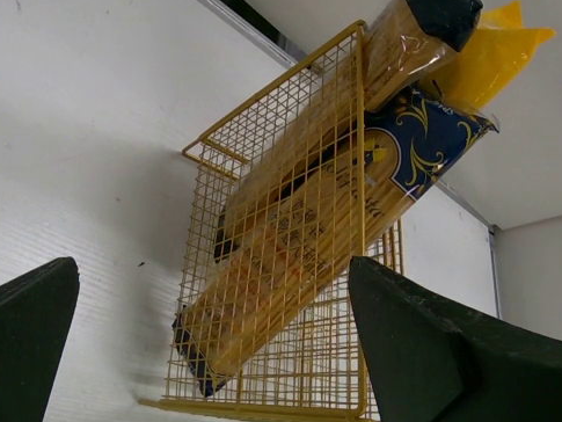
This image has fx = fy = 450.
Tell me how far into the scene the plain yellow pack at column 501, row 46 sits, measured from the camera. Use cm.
29.6
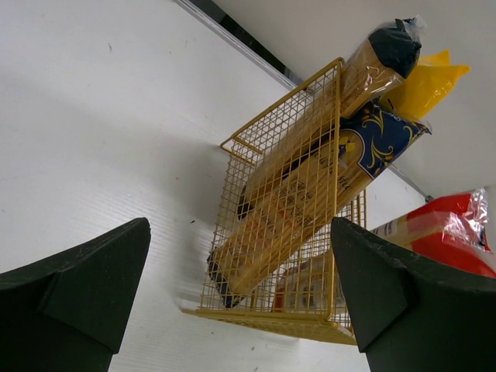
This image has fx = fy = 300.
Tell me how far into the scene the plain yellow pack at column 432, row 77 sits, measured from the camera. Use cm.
29.8
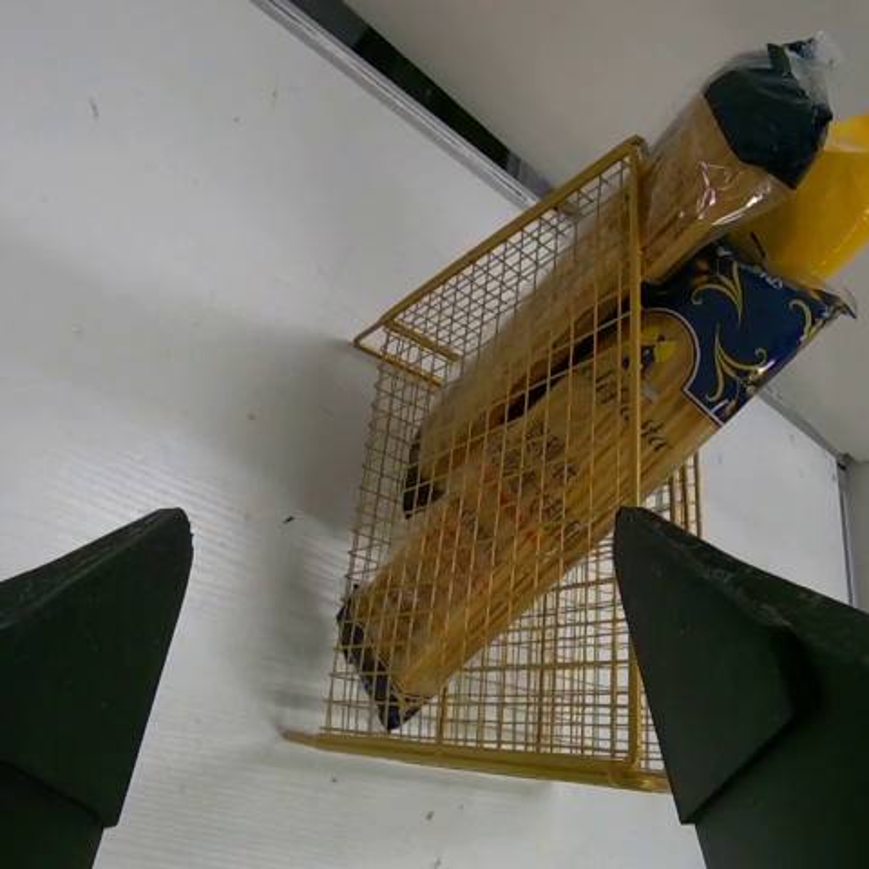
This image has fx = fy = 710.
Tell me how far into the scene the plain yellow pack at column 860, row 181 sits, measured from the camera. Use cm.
29.0
